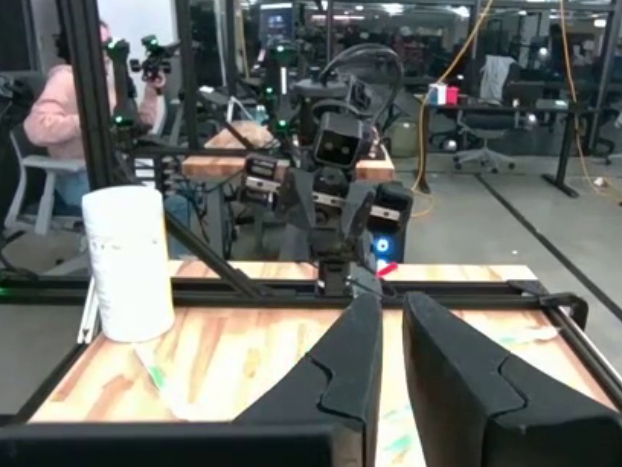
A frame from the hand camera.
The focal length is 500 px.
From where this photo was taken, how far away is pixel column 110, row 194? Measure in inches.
about 28 in
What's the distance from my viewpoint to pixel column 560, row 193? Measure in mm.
about 4071 mm
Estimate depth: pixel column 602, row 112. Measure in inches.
about 177 in
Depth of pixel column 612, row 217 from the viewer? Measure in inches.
about 139 in
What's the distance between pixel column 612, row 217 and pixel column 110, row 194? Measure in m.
about 3.78 m
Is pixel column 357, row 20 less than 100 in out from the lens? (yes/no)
no
